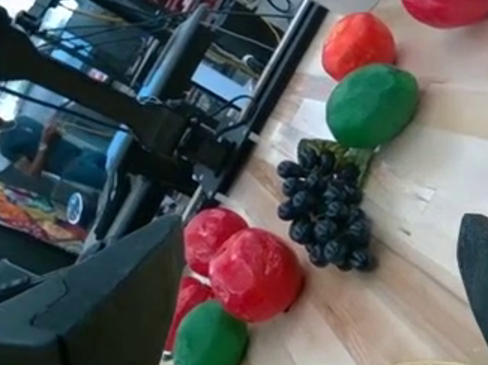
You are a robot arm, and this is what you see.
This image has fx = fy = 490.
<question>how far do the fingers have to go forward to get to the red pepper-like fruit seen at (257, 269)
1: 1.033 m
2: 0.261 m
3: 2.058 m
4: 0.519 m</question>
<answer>2</answer>
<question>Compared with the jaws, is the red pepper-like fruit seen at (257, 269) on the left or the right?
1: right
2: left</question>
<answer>2</answer>
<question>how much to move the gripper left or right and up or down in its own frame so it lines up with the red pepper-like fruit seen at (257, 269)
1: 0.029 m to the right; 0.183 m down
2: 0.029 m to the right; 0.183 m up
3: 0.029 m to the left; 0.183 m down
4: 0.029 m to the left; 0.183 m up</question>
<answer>3</answer>
